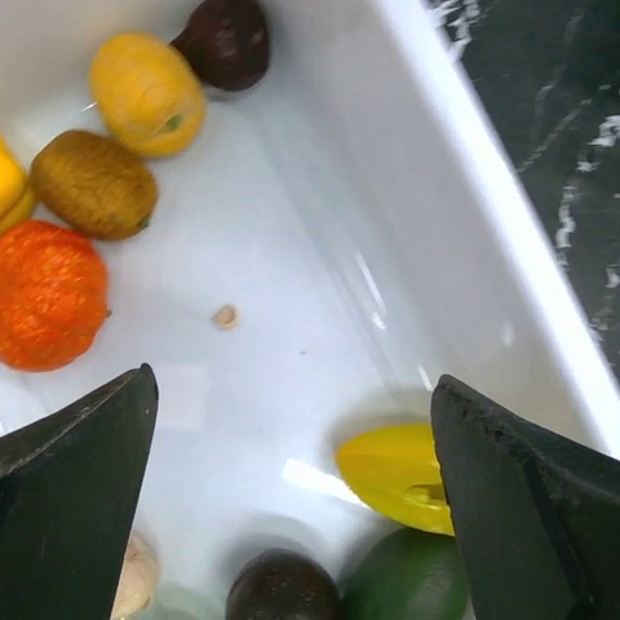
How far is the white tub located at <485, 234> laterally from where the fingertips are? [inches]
2.7 to the right
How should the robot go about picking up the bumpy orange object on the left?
Grip it gently around its rounded sides and lift it straight up, clear of the brown object beside it.
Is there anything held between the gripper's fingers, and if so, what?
Nothing held between them
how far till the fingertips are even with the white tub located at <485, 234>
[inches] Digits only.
2.7
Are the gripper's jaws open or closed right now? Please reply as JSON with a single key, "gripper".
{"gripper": "open"}
